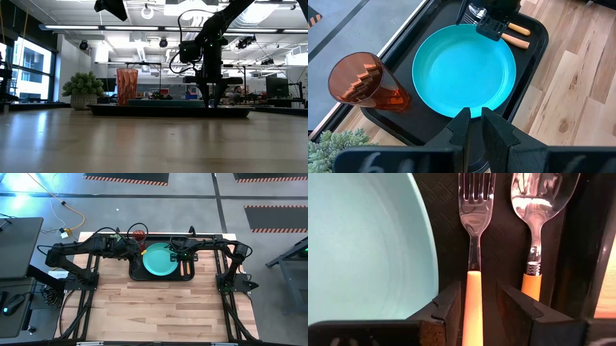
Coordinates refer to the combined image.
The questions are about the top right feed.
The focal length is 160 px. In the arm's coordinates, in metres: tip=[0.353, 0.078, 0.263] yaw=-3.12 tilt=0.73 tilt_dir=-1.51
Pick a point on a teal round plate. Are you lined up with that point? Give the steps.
Teal round plate: pixel (464, 72)
Going straight down, the gripper lands at: (472, 139)
Offset right in the image ≈ -0.017 m
Offset up in the image ≈ 0.166 m
Image right, in the arm's axes = (cos(yaw), sin(yaw)) = (cos(-3.12), sin(-3.12)) = (-1.000, -0.022)
Image up, in the arm's axes = (-sin(yaw), cos(yaw)) = (0.022, -1.000)
Move = offset right × image right + offset up × image up = -0.017 × (-1.000, -0.022) + 0.166 × (0.022, -1.000) = (0.021, -0.166) m
New position = tip + move = (0.353, 0.078) + (0.021, -0.166) = (0.374, -0.088) m
Distance to move = √(0.021² + (-0.166)²) = 0.167 m
Lined up (within 0.02 m)? 0.167 ≥ 0.02, so no
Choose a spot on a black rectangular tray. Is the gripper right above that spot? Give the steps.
Black rectangular tray: pixel (534, 52)
Going straight down, the gripper lands at: (472, 139)
Offset right in the image ≈ 0.175 m
Offset up in the image ≈ 0.223 m
Image right, in the arm's axes = (cos(yaw), sin(yaw)) = (cos(-3.12), sin(-3.12)) = (-1.000, -0.022)
Image up, in the arm's axes = (-sin(yaw), cos(yaw)) = (0.022, -1.000)
Move = offset right × image right + offset up × image up = 0.175 × (-1.000, -0.022) + 0.223 × (0.022, -1.000) = (-0.170, -0.227) m
New position = tip + move = (0.353, 0.078) + (-0.170, -0.227) = (0.183, -0.149) m
Distance to move = √((-0.170)² + (-0.227)²) = 0.284 m
Lined up (within 0.02 m)? 0.284 ≥ 0.02, so no
